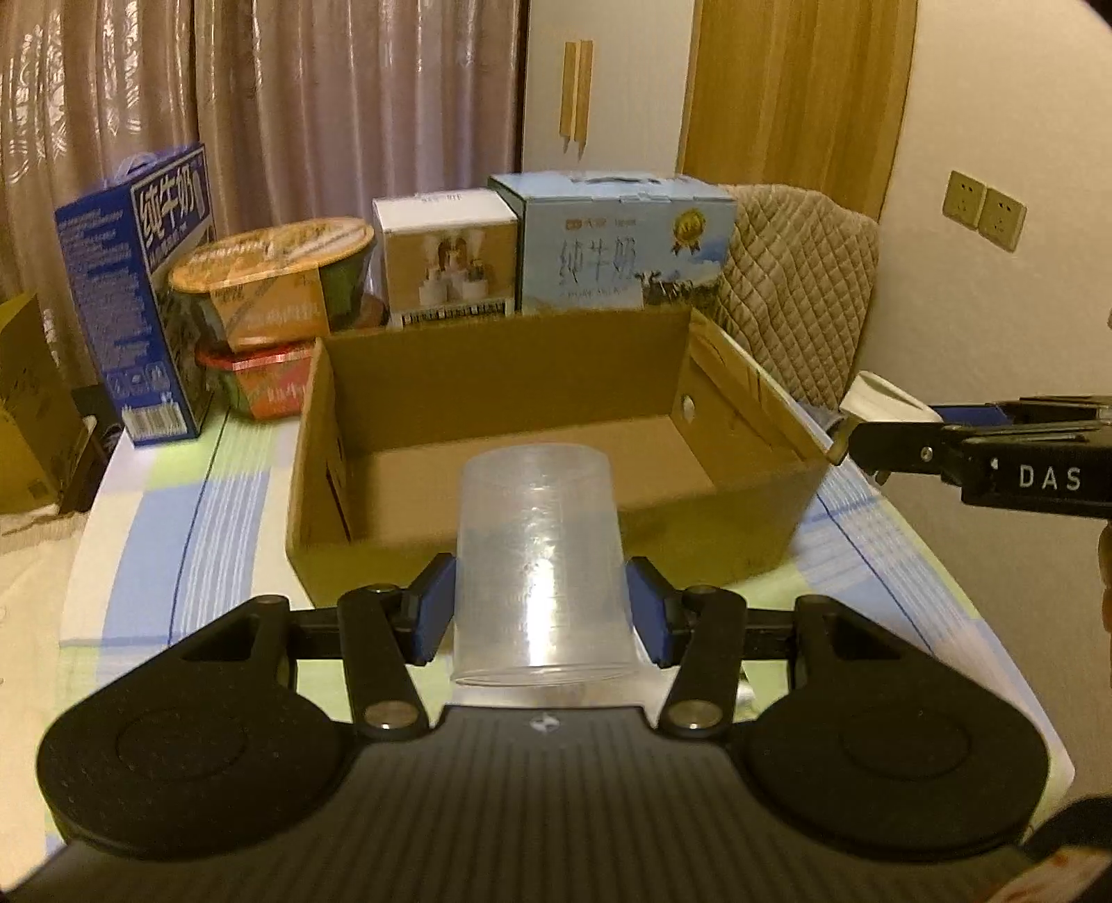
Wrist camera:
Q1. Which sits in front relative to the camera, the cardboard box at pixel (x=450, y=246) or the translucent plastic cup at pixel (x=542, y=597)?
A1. the translucent plastic cup

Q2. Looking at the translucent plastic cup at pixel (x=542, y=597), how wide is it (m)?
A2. roughly 0.046 m

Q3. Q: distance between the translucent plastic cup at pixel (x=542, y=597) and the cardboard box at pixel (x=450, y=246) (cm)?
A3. roughly 41.5 cm

